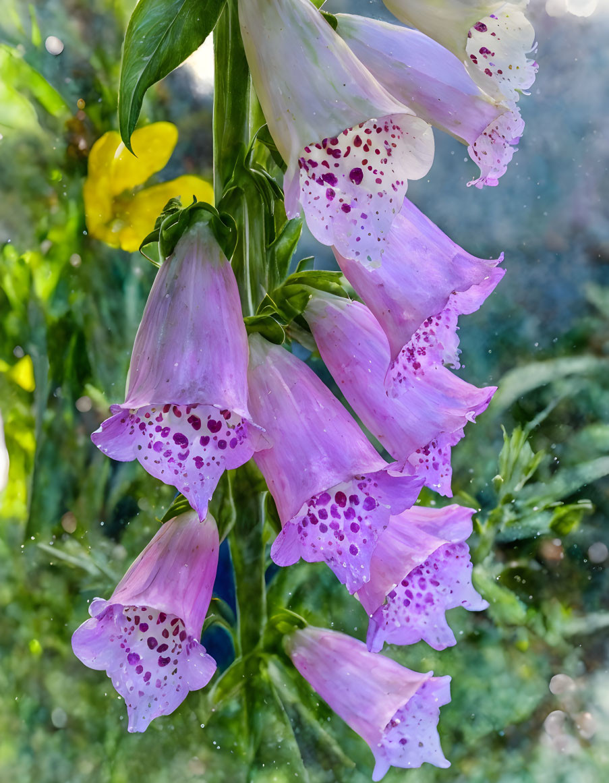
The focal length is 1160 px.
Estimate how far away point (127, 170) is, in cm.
24.6
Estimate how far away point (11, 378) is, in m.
0.246
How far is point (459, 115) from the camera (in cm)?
18.7
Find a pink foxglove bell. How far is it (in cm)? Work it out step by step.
Position in the image: (188, 375)
Edge pixels: (199, 222), (199, 516)
Size in pixels = 516 - 222 = 294 px
True size ≈ 4.5 cm
Depth = focal length × true size / size in pixels = 1160 × 4.5 / 294 = 17.8 cm
